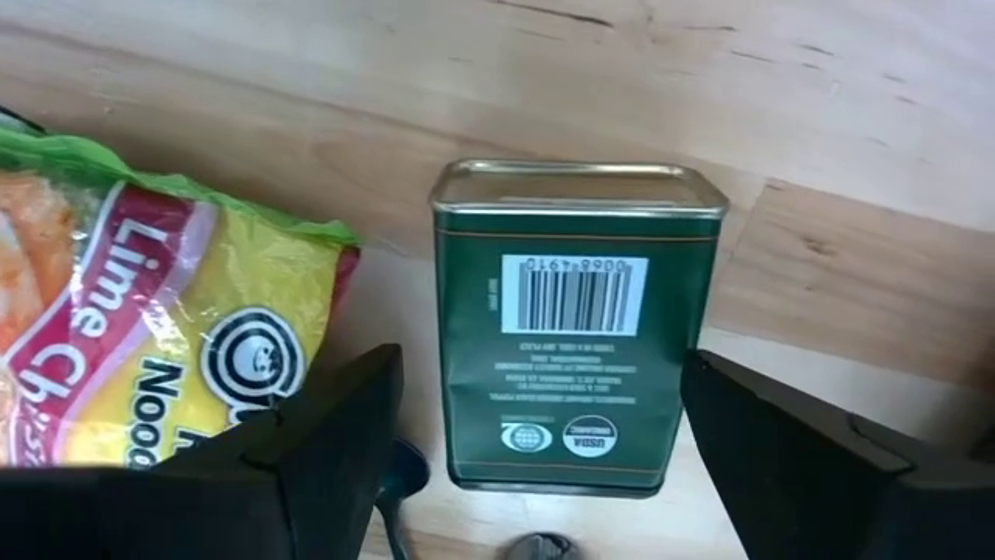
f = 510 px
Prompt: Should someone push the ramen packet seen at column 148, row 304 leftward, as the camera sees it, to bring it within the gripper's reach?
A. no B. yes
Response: A

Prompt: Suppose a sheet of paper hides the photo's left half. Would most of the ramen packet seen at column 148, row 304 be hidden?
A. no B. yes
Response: B

